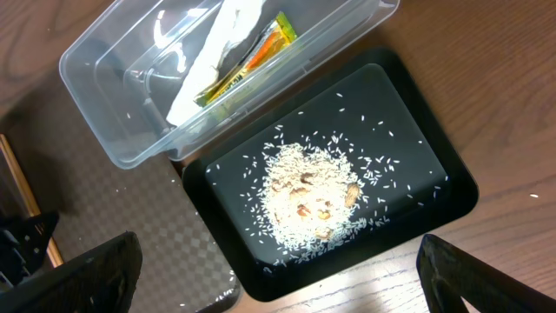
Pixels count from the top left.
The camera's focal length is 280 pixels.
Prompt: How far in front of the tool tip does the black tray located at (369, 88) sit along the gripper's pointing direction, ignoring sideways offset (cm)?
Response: 23.7

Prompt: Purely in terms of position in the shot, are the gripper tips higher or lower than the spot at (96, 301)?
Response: higher

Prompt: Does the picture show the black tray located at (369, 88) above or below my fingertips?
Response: above

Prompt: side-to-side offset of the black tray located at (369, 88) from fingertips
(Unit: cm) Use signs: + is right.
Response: 10.1

